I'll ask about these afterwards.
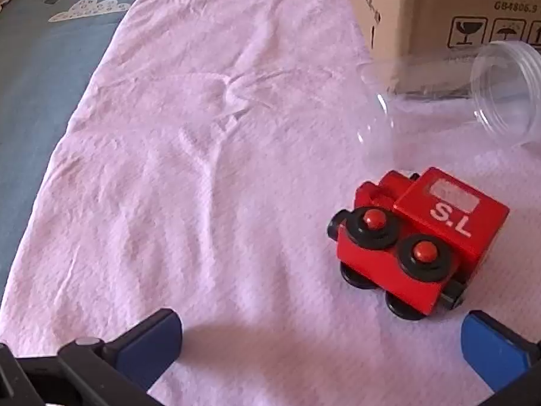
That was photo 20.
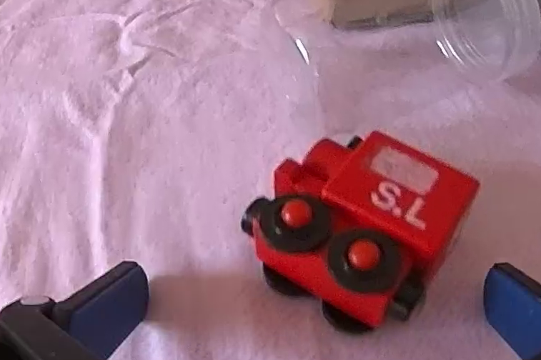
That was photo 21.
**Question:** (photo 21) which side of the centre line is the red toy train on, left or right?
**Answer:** right

